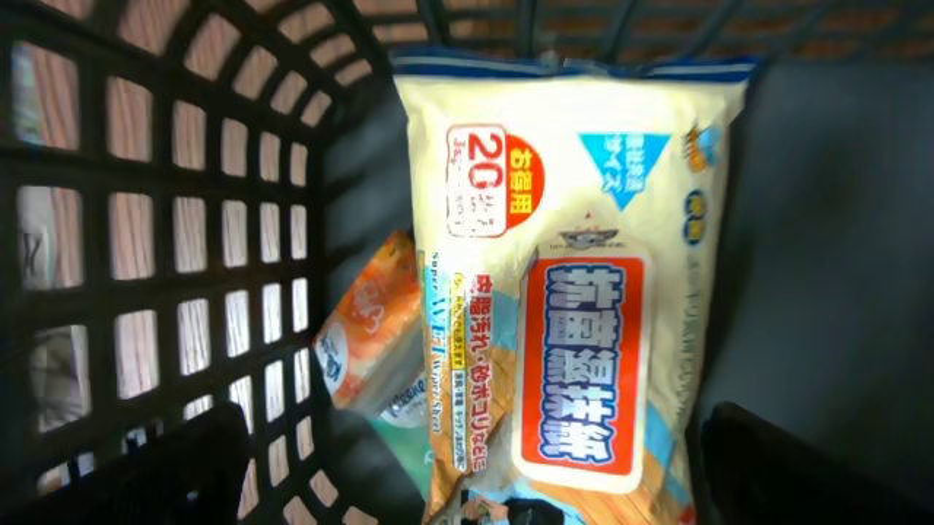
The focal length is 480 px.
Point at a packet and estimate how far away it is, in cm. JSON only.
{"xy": [569, 159], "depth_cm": 16.2}
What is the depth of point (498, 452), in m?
0.181
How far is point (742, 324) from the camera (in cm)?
23.2
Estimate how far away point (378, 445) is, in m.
0.254
